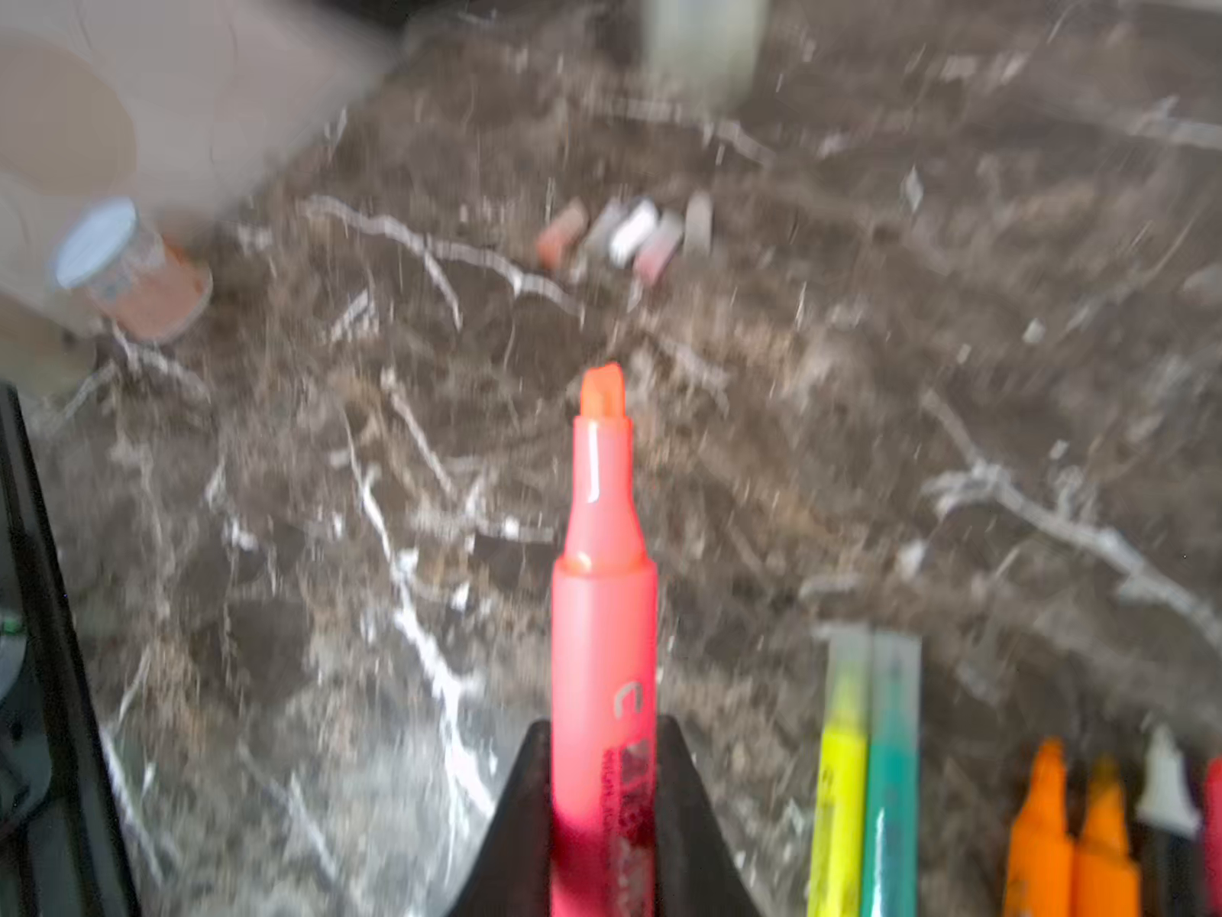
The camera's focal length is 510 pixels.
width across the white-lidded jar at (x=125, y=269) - 6.9 centimeters
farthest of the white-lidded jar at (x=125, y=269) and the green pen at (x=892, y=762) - the white-lidded jar
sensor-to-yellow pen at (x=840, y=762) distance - 18.1 centimeters
